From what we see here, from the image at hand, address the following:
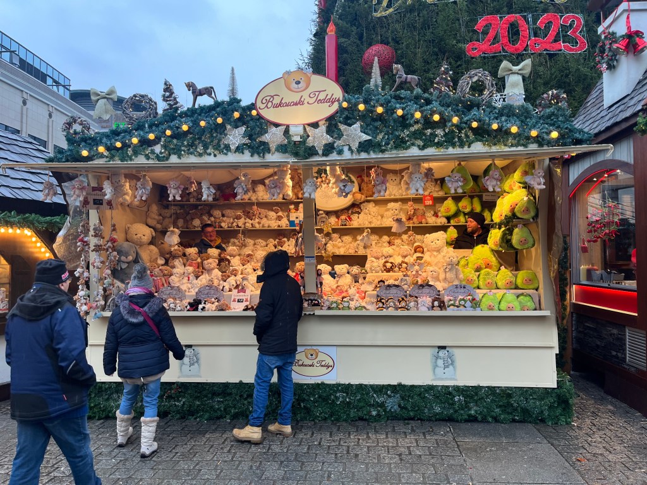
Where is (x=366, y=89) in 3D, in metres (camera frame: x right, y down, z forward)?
(0.47, -1.69, 4.96)

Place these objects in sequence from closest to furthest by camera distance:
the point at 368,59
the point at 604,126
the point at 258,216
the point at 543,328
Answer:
the point at 543,328, the point at 604,126, the point at 258,216, the point at 368,59

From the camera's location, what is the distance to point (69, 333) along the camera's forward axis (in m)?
2.91

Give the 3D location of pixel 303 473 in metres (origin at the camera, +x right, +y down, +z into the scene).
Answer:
(-0.17, 1.95, 3.79)

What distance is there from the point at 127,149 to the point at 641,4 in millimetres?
6841

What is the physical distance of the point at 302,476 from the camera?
374 cm

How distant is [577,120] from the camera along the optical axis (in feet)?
25.7

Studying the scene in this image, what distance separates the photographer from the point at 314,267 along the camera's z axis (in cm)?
533

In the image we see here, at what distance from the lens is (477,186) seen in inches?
266

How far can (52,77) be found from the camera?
19.9 m

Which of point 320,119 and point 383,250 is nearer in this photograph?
point 320,119

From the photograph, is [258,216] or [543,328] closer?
[543,328]

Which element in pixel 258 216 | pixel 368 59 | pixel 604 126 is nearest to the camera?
pixel 604 126

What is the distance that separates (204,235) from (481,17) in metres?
13.6

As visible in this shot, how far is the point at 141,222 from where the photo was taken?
22.3 ft

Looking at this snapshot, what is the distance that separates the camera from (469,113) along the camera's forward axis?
15.9ft

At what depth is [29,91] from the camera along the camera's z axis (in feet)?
40.1

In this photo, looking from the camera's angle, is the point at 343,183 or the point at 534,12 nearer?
the point at 343,183

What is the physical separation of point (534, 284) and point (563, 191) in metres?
3.06

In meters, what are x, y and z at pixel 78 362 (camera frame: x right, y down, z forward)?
(-1.57, 0.77, 2.87)

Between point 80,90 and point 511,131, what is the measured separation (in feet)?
72.0

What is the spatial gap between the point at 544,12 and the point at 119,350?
56.8 ft

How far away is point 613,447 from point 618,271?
107 inches
